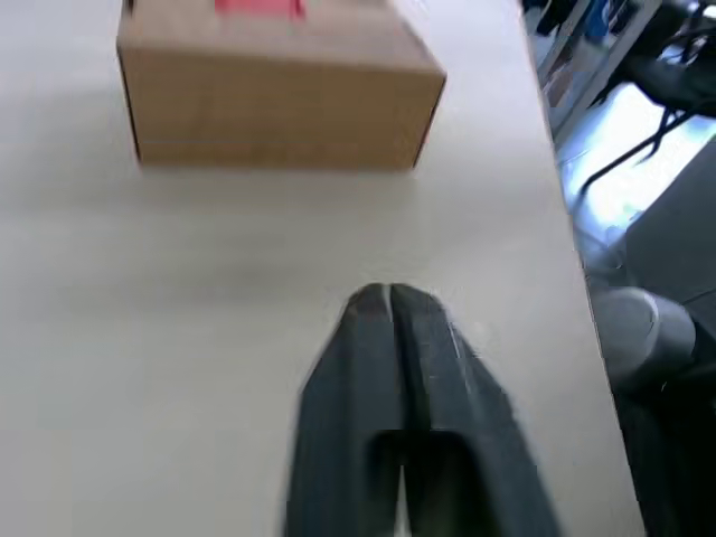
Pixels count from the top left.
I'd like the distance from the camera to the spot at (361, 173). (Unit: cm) It's roughly 20.6 centimeters from the lens.
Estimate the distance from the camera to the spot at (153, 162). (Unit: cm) I'd estimate 18.4 centimeters.
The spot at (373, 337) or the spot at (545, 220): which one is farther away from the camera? The spot at (545, 220) is farther.
